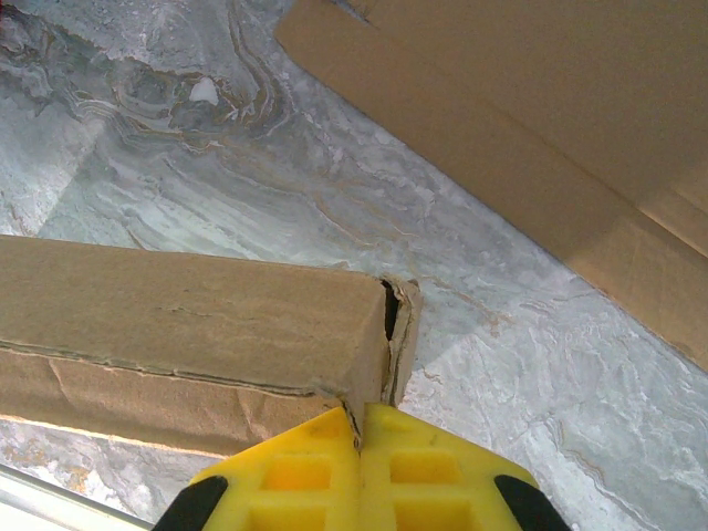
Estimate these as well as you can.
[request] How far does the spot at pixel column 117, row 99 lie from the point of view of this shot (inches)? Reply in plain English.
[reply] Maybe 12.0 inches.
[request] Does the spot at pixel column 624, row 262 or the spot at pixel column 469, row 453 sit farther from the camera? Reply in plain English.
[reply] The spot at pixel column 624, row 262 is further away.
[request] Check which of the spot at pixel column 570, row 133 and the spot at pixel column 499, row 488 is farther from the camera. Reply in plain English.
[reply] The spot at pixel column 570, row 133 is deeper.
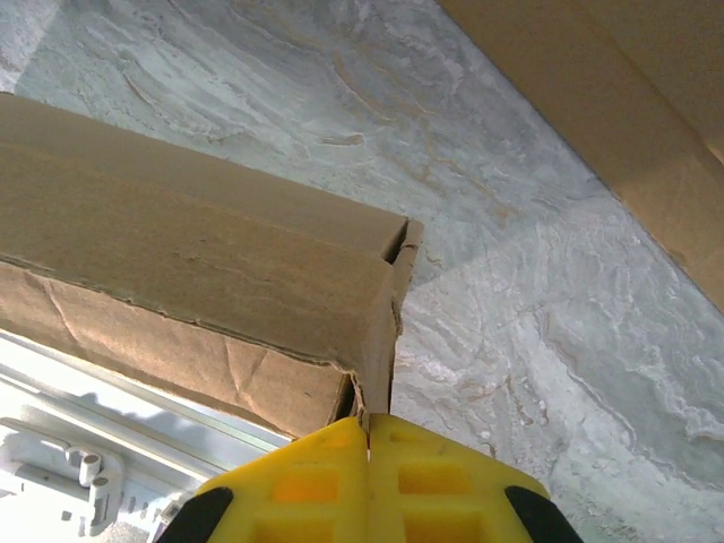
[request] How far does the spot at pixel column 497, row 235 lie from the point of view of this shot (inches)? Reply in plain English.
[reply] Maybe 10.3 inches.
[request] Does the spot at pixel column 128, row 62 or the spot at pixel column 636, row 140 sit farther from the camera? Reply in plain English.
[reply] The spot at pixel column 128, row 62 is further away.
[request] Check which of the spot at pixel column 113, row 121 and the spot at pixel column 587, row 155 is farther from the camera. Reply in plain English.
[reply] The spot at pixel column 113, row 121 is deeper.
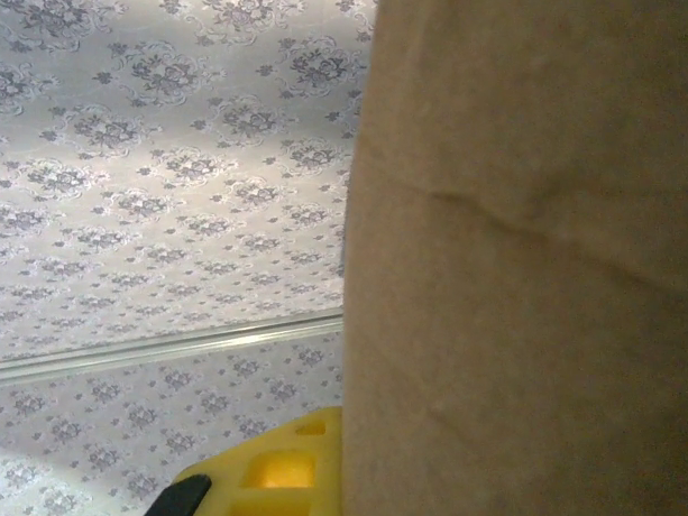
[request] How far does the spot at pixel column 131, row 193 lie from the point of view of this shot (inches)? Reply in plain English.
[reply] Maybe 18.8 inches.
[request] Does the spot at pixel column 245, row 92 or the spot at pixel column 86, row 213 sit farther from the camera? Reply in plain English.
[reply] The spot at pixel column 86, row 213 is further away.
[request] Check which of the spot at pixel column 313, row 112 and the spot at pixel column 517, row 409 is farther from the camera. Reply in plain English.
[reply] The spot at pixel column 313, row 112 is deeper.
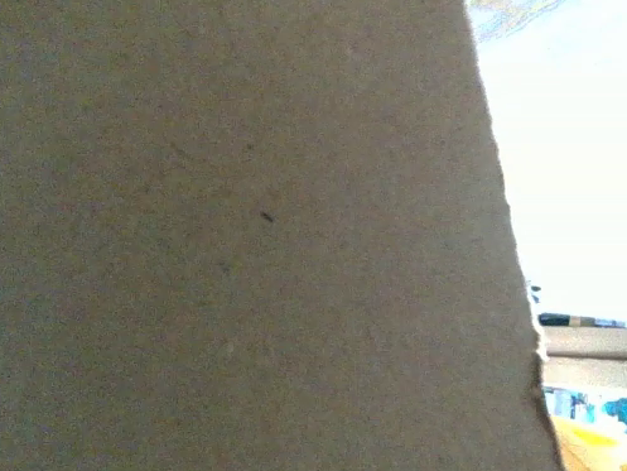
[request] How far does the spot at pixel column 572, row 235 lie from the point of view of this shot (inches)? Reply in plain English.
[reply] Maybe 9.1 inches.
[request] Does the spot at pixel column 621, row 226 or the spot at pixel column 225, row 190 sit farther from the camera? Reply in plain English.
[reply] The spot at pixel column 621, row 226 is further away.
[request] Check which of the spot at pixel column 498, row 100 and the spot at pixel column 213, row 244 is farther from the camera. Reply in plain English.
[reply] The spot at pixel column 498, row 100 is deeper.
